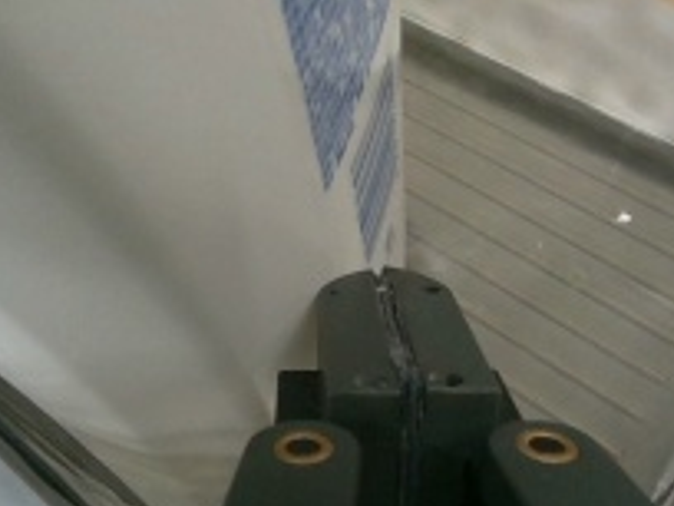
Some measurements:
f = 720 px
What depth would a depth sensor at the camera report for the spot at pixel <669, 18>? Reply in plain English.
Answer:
The photo places the spot at pixel <669, 18> at a depth of 16.3 cm.
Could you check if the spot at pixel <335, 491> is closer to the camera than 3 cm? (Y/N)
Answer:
N
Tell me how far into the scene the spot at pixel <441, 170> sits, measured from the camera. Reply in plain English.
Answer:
From the lens, the spot at pixel <441, 170> is about 19.1 cm away.
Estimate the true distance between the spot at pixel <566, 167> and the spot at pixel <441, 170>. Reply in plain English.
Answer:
Measured in 3D, the distance from the spot at pixel <566, 167> to the spot at pixel <441, 170> is 3.2 cm.
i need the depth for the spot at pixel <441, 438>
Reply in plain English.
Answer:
The spot at pixel <441, 438> appears at a camera distance of 7.9 cm.
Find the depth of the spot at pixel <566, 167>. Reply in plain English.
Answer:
From the lens, the spot at pixel <566, 167> is about 18.7 cm away.
